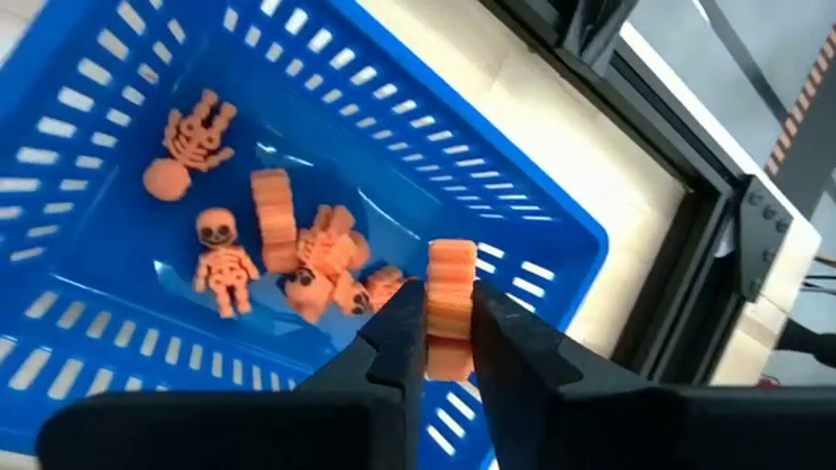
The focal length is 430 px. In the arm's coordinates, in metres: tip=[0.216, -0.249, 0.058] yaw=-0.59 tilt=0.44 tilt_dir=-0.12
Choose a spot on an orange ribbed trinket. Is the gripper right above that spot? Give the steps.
Orange ribbed trinket: at (450, 282)
Going straight down, the gripper lands at: (378, 254)
Gap right in the image ≈ -0.006 m (measured in the arm's xy plane; from this camera angle, the point appears right of the landing spot)
Gap up in the image ≈ 0.008 m (measured in the arm's xy plane; from this camera angle, the point appears below the landing spot)
Image right, in the arm's axes = (cos(yaw), sin(yaw)) = (cos(-0.59), sin(-0.59)) = (0.831, -0.556)
Image up, in the arm's axes = (-sin(yaw), cos(yaw)) = (0.556, 0.831)
Move = gap right × image right + gap up × image up = -0.006 × (0.831, -0.556) + 0.008 × (0.556, 0.831) = (-0.001, 0.010) m
Target = tip + move = (0.216, -0.249) + (-0.001, 0.010) = (0.215, -0.239) m
Length of the move = √((-0.001)² + 0.010²) = 0.010 m
Lined up (within 0.02 m)? 0.010 < 0.02, so yes
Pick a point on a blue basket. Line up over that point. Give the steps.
Blue basket: at (549, 229)
Going straight down, the gripper lands at: (378, 254)
Gap right in the image ≈ 0.054 m
Gap up in the image ≈ 0.012 m
Image right, in the arm's axes = (cos(yaw), sin(yaw)) = (cos(-0.59), sin(-0.59)) = (0.831, -0.556)
Image up, in the arm's axes = (-sin(yaw), cos(yaw)) = (0.556, 0.831)
Move = gap right × image right + gap up × image up = 0.054 × (0.831, -0.556) + 0.012 × (0.556, 0.831) = (0.052, -0.020) m
Target = tip + move = (0.216, -0.249) + (0.052, -0.020) = (0.268, -0.269) m
Length of the move = √(0.052² + (-0.020)²) = 0.056 m
Lined up before the move (within 0.02 m)? 0.056 ≥ 0.02, so no
